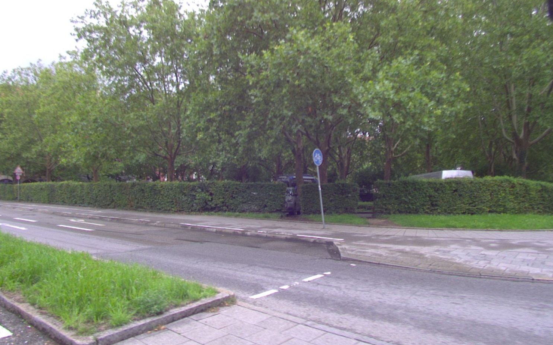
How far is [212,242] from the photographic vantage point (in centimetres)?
1137

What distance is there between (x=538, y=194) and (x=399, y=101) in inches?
455

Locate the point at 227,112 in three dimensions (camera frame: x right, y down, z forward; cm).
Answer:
(-236, -285, 1809)

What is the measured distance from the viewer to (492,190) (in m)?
18.0

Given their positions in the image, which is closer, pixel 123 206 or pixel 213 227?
pixel 213 227

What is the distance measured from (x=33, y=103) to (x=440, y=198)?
1632 inches

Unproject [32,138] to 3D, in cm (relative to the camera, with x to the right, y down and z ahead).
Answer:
(-2786, -380, 4165)

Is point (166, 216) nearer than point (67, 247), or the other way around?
point (67, 247)

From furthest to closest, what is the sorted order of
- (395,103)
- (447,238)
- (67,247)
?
(395,103), (447,238), (67,247)

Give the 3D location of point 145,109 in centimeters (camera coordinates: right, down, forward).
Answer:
(-908, -422, 2550)

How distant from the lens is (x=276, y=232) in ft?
43.0

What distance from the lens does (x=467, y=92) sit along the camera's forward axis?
1414 cm

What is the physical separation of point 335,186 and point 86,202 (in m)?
20.3

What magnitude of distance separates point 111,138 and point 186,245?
49.3 ft

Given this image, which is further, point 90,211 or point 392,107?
point 90,211

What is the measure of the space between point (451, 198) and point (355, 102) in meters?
8.02

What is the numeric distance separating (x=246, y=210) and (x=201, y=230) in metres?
5.55

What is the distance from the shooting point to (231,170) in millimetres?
59570

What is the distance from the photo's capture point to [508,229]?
1282 centimetres

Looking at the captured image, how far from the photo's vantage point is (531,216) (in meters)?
16.3

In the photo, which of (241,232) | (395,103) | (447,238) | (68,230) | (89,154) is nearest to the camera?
(447,238)

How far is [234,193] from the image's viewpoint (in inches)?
771

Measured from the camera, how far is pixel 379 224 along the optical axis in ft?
50.1
